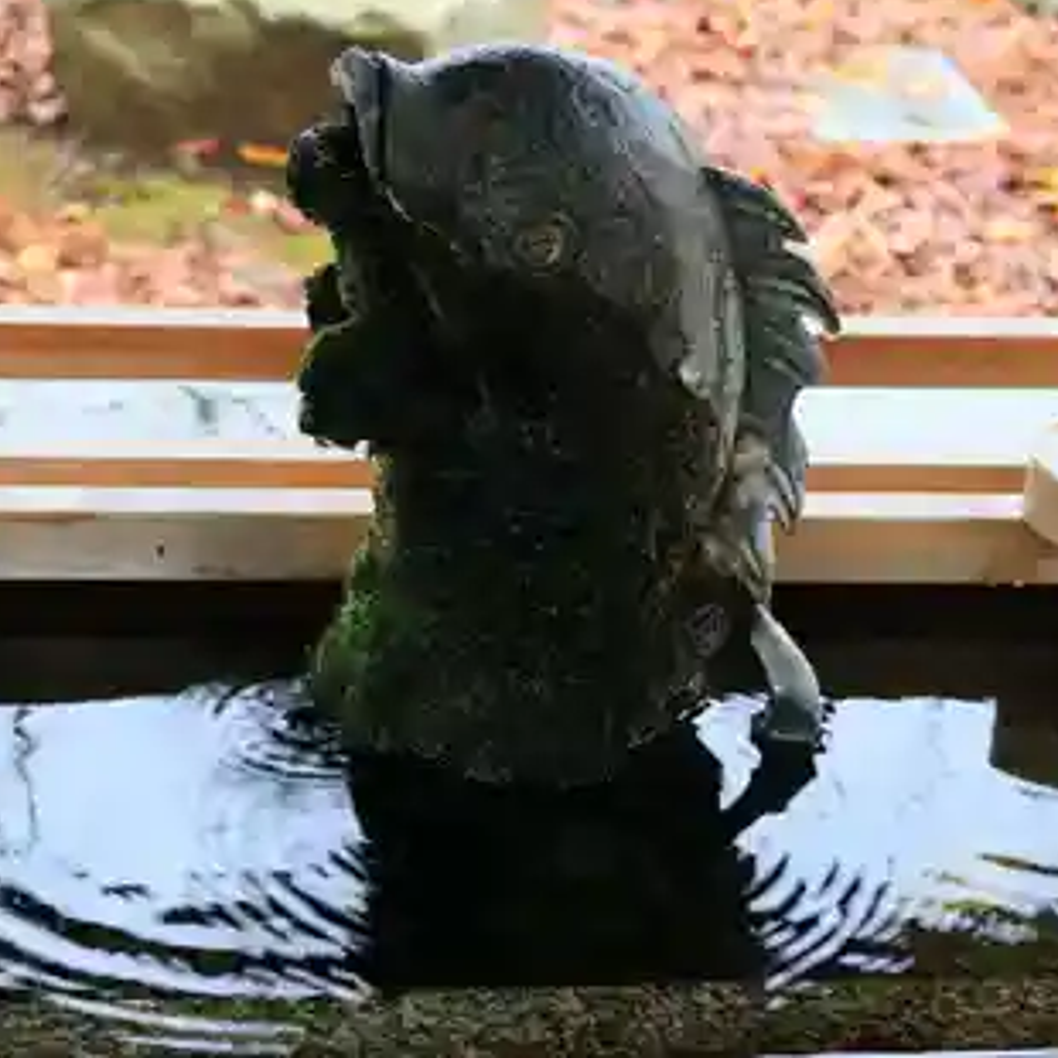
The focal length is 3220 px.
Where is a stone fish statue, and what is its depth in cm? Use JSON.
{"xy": [547, 407], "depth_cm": 147.7}
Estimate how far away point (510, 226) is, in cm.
140.9
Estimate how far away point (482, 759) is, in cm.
157.3
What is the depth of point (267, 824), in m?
1.566
